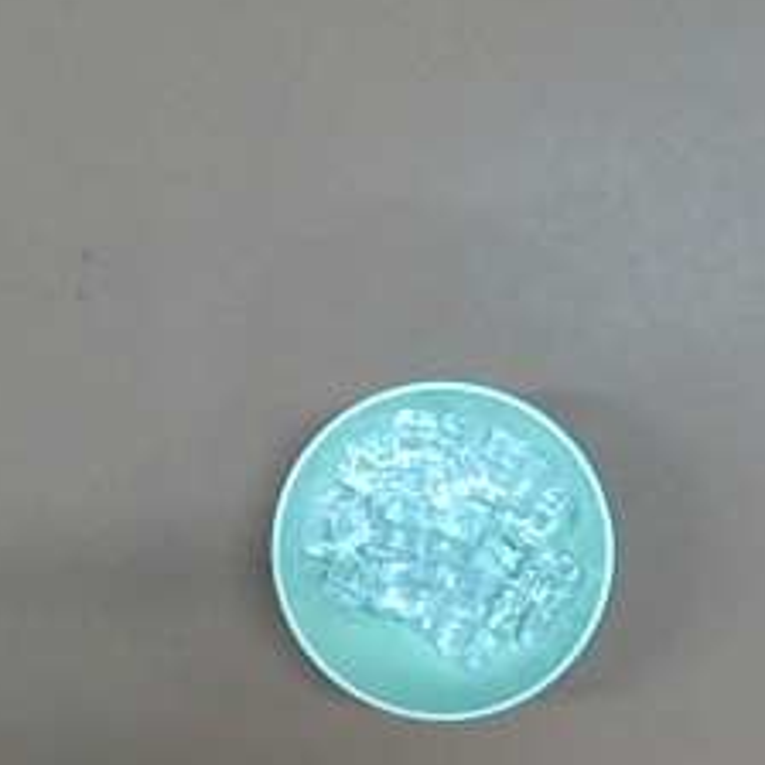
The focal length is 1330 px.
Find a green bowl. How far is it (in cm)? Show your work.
Pixel: (370, 657)
Opposite edges: (271, 551), (613, 551)
Size in the image = 613 − 271 = 342 px
Actual size ≈ 13.6 cm
Depth = focal length × actual size ÷ size in the image = 1330 × 13.6 ÷ 342 = 52.9 cm
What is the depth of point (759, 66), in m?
0.538
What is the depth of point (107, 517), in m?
0.573
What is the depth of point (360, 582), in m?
0.550
